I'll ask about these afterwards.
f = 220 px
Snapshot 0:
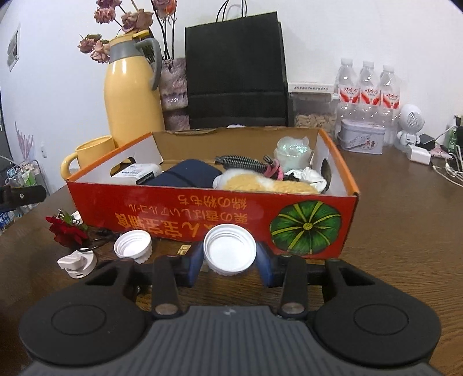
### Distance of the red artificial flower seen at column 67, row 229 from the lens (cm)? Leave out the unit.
19.1

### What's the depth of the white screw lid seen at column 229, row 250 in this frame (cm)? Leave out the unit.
13.3

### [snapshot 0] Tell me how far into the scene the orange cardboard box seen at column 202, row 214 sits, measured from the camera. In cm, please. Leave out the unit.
18.5

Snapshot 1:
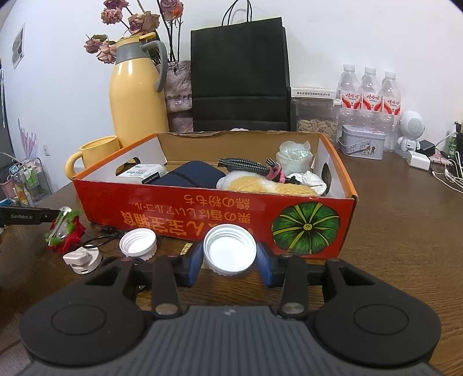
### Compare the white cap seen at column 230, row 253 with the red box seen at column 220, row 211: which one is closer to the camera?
white cap

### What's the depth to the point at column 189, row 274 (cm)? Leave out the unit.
9.0

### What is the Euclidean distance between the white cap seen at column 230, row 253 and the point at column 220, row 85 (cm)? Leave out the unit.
48.4

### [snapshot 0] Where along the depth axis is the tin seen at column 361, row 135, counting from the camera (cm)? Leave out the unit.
40.9

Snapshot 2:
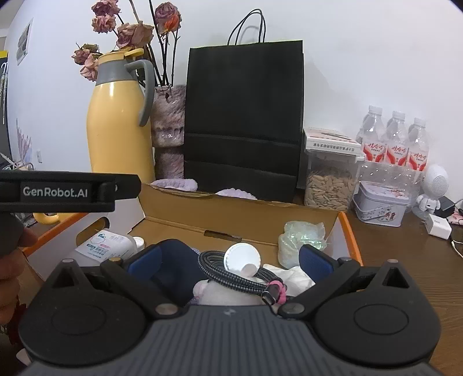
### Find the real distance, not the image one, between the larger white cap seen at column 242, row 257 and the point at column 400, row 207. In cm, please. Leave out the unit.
34.7

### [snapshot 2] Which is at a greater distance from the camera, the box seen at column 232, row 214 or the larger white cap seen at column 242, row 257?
box

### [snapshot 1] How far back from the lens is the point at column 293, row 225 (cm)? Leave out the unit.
17.6

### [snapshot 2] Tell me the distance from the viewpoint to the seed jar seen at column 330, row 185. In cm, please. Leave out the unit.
38.2

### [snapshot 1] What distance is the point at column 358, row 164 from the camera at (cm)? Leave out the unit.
40.3

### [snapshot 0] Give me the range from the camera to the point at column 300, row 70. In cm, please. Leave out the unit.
50.0

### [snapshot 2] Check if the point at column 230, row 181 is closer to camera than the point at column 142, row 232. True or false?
false

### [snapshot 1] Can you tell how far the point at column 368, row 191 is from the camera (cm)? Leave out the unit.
30.0

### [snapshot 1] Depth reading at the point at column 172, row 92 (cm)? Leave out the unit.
52.9

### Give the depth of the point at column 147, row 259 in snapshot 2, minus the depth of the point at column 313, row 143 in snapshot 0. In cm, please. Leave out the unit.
-23.6

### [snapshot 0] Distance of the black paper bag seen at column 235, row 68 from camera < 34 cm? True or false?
false

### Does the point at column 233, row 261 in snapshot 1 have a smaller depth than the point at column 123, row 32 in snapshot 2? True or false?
true

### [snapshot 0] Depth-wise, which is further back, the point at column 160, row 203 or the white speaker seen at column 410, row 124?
white speaker seen at column 410, row 124

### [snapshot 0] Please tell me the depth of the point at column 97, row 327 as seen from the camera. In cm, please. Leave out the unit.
4.1

